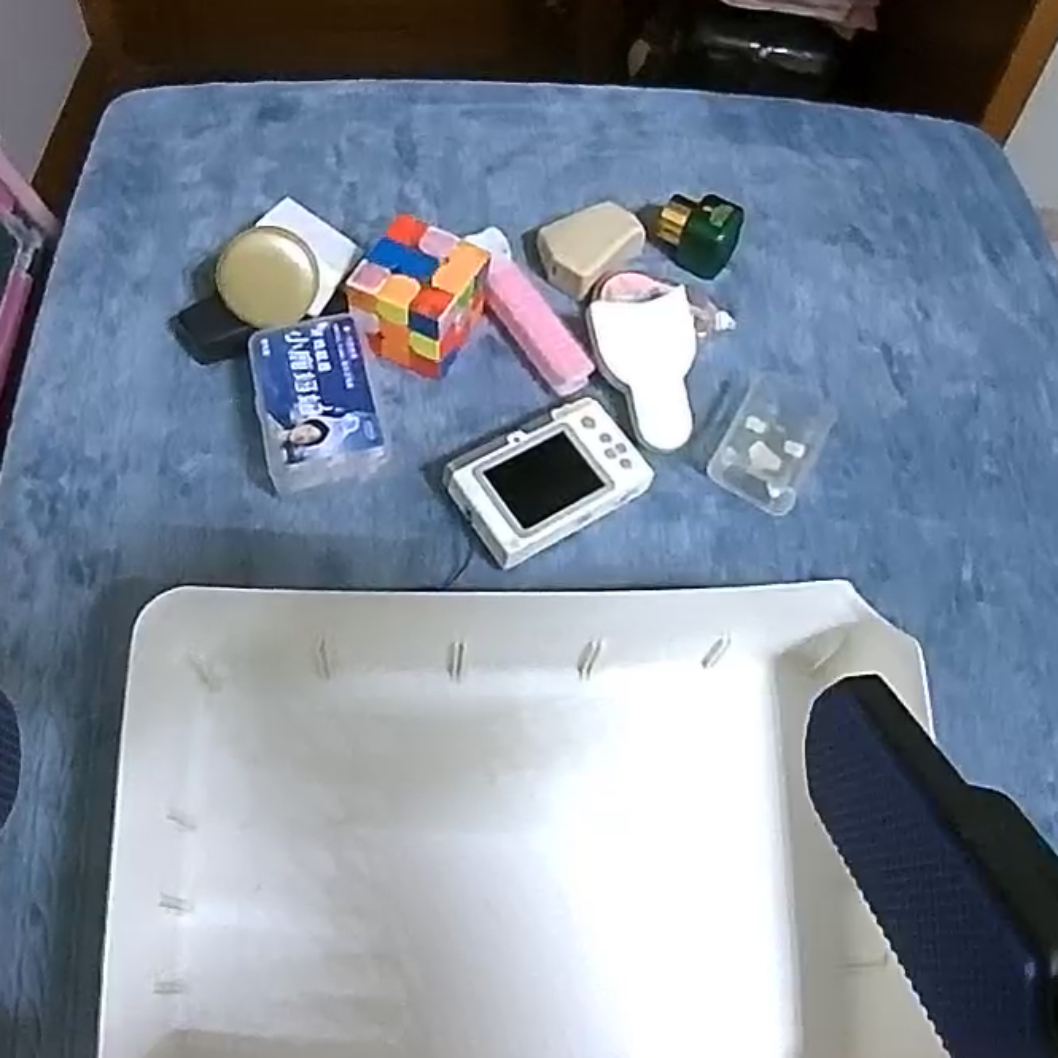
To swap the places of the green bottle near (700, 231) and the pink bar, which way in the image must the green bottle near (700, 231) move, right or left? Answer in JSON. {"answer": "left"}
If you widened the canvas to add room next to the pink bar on the side away from the gold-lidded jar, which edge would you extend, right or left? Answer in JSON. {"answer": "right"}
In a left-right flipped copy of this picture, which side would the colour cube near (422, 295) be on relative to the green bottle near (700, 231), right or left? Answer in JSON. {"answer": "right"}
If this photo were mirrored side-to-side, on which side of centre would the blue card box near (318, 406) be: left or right? Answer in JSON. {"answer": "right"}
